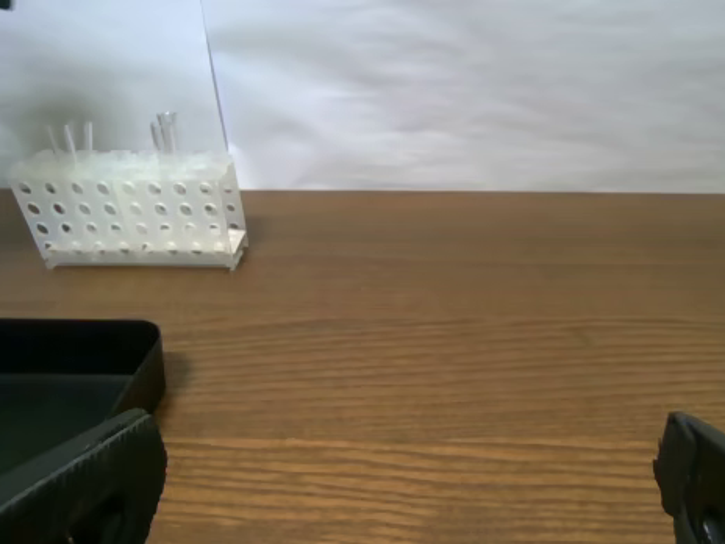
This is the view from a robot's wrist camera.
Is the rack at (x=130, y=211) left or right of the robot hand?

Left.

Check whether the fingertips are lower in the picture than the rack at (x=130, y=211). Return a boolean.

True.

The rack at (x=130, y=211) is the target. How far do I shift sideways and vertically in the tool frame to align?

Left 251 millimeters, then down 81 millimeters.

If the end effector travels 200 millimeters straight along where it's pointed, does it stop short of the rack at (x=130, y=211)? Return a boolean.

True

